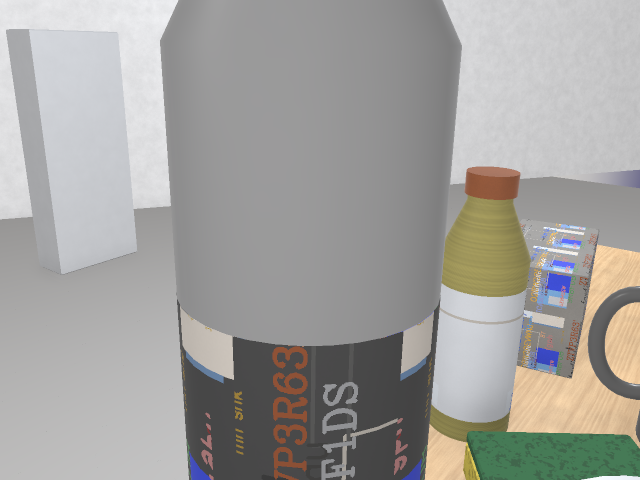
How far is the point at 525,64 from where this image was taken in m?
4.221

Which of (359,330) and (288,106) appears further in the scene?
(359,330)

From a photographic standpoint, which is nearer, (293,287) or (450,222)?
(293,287)

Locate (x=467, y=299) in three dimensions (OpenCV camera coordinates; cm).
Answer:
(8.5, 3.4, 33.5)

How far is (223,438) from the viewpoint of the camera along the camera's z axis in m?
0.176

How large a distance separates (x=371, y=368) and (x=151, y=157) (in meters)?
3.500

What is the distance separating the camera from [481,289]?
0.330 metres

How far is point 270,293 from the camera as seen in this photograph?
15.4 centimetres

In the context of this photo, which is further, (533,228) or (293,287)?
(533,228)

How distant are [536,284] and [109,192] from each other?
245.3cm

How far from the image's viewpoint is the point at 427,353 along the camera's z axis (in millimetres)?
181

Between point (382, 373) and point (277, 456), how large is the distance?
0.039 meters

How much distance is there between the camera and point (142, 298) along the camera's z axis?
2.286 m

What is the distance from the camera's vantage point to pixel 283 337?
0.157 m

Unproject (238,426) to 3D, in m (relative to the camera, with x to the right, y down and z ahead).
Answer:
(-0.024, 0.055, 0.171)

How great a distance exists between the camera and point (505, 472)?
0.297 m

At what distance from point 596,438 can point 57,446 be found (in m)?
1.430
